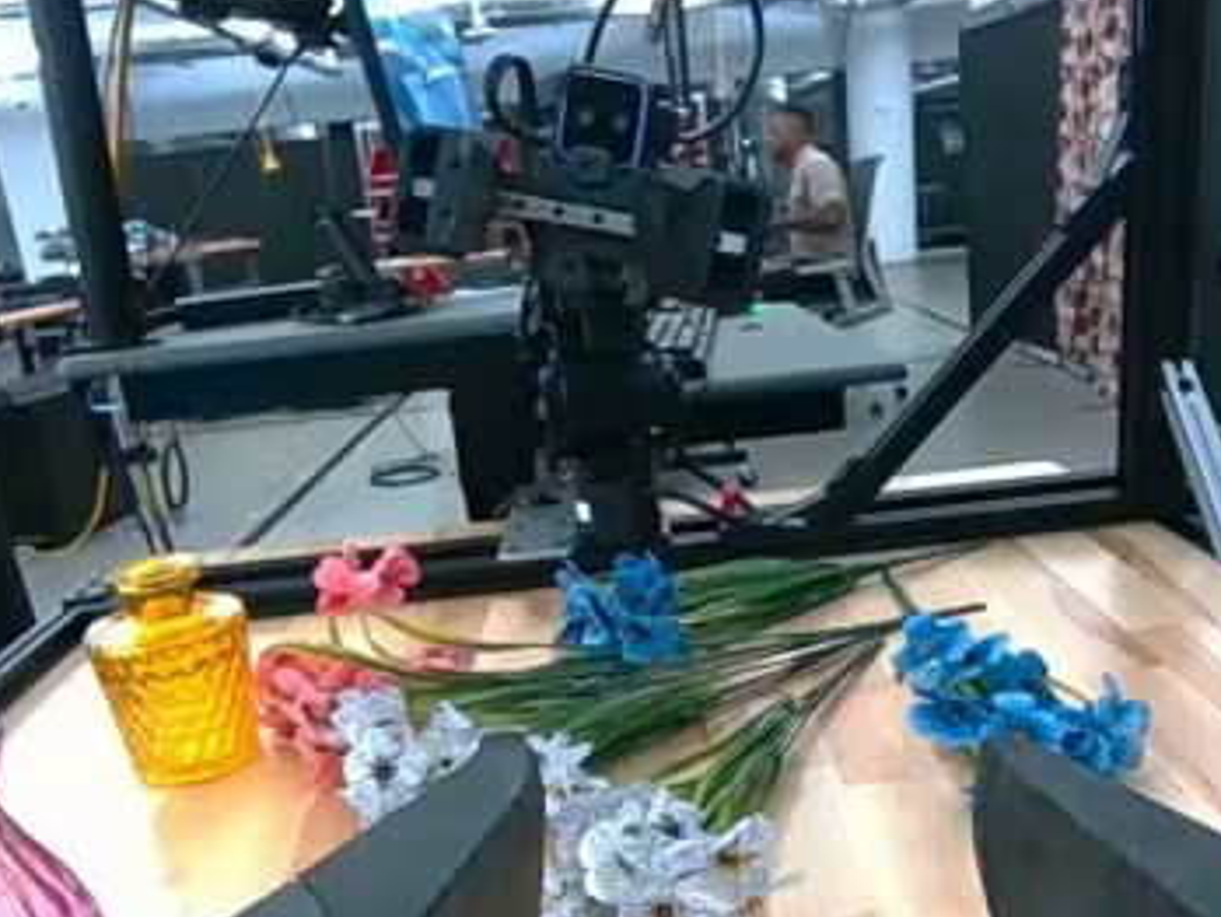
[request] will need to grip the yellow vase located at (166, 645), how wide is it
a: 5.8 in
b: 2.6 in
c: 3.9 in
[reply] b: 2.6 in
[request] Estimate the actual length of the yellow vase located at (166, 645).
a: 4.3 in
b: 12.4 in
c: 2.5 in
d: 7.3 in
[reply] a: 4.3 in
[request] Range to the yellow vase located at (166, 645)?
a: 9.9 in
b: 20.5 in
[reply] b: 20.5 in
